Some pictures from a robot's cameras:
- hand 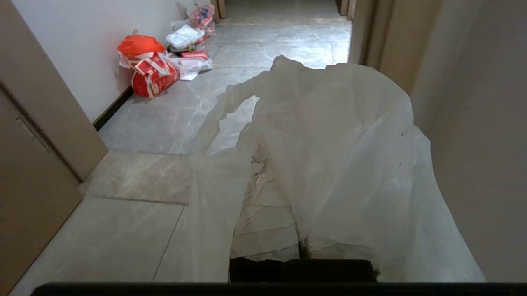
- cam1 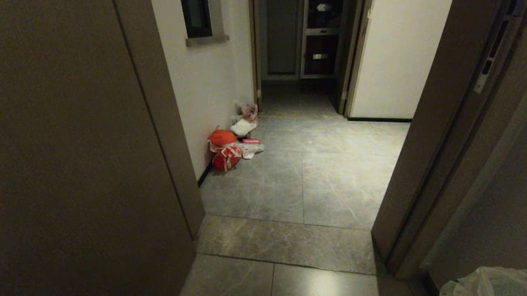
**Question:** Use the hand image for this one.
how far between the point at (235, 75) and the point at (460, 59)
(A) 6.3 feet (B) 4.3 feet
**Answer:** B

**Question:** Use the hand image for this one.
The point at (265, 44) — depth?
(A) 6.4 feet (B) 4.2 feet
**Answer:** A

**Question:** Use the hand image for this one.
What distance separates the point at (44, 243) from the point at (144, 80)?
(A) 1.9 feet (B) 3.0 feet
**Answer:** B

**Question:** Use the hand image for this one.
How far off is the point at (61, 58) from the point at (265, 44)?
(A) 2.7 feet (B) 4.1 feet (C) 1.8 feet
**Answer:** B

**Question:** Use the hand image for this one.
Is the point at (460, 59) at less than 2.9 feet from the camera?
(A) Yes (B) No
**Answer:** A

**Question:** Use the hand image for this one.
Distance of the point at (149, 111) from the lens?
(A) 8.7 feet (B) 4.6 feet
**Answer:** B

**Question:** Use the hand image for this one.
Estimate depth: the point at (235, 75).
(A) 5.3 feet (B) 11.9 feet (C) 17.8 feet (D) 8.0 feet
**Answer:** A

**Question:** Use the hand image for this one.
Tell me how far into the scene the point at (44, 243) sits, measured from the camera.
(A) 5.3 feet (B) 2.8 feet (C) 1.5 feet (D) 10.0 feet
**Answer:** B

